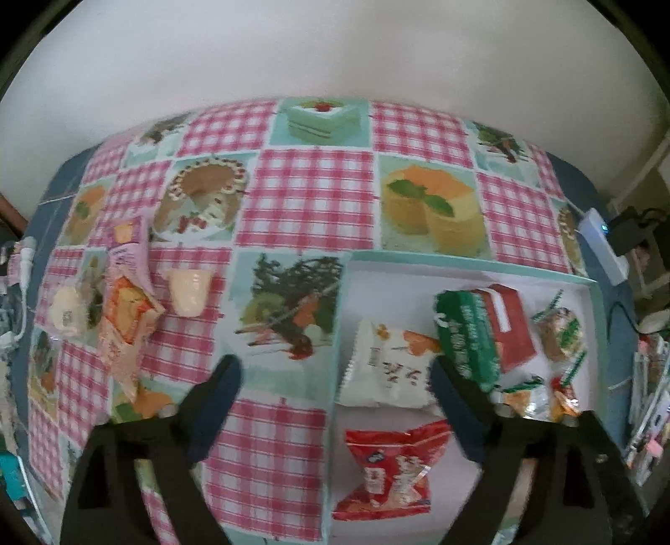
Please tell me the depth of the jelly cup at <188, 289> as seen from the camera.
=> 17.2 cm.
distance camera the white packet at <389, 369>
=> 15.9 cm.
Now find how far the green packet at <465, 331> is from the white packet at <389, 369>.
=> 5.4 cm.
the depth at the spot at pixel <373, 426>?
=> 15.9 cm.
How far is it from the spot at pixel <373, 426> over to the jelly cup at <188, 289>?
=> 16.6 cm.
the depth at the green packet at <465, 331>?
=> 14.2 cm.
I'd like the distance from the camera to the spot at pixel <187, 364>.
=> 17.7 cm.
